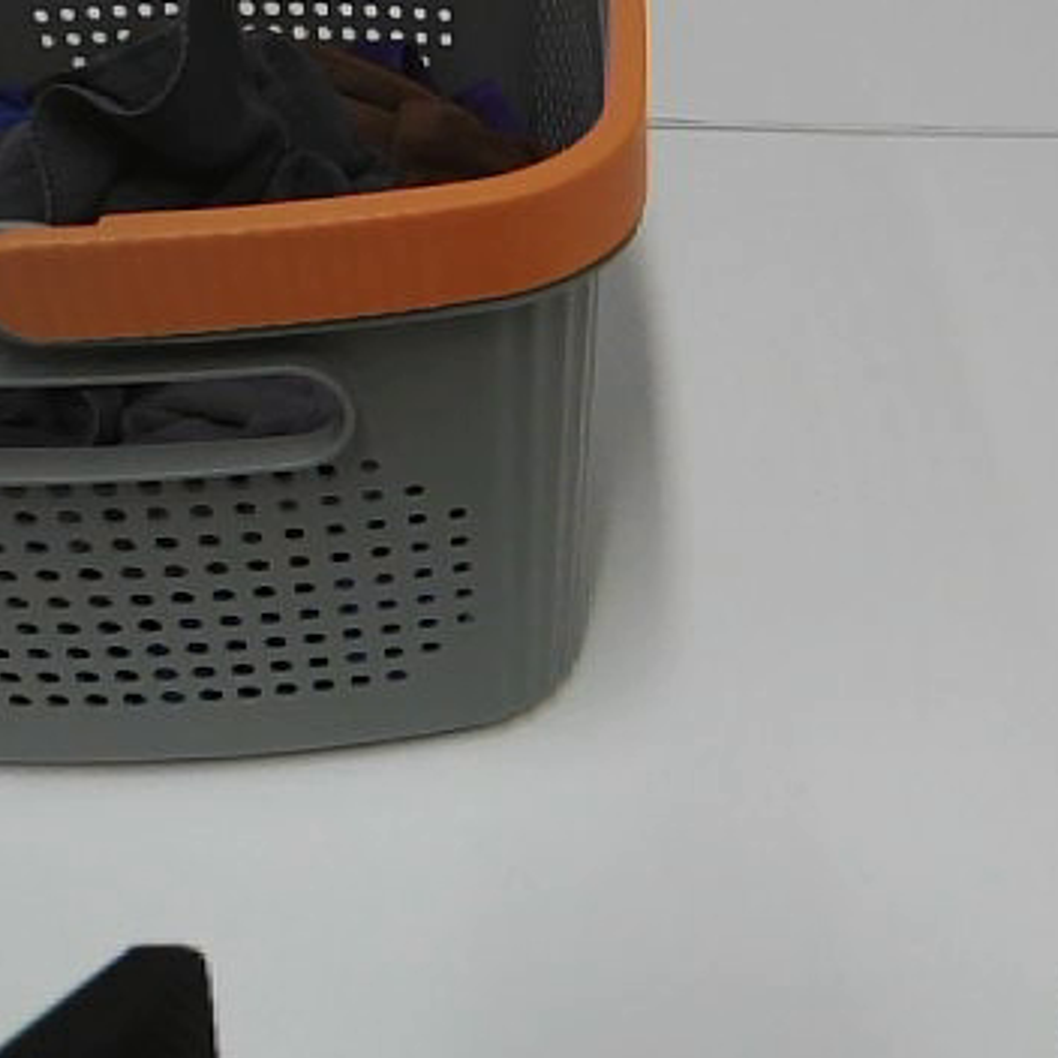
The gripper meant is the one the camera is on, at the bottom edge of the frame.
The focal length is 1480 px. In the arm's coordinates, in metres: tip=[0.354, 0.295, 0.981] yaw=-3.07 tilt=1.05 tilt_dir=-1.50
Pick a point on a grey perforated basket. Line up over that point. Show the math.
Grey perforated basket: pixel (166, 602)
Spot straight below the gripper: below the image
Offset right in the image ~ -0.118 m
Offset up in the image ~ 0.203 m
Image right, in the arm's axes = (cos(yaw), sin(yaw)) = (cos(-3.07), sin(-3.07)) = (-0.997, -0.072)
Image up, in the arm's axes = (-sin(yaw), cos(yaw)) = (0.072, -0.997)
Move = offset right * image right + offset up * image up = -0.118 * (-0.997, -0.072) + 0.203 * (0.072, -0.997) = (0.132, -0.194) m
New position = tip + move = (0.354, 0.295) + (0.132, -0.194) = (0.486, 0.101) m
Distance to move = sqrt(0.132**2 + (-0.194)**2) = 0.235 m
Lined up before the move (within 0.02 m)? 0.235 >= 0.02, so no
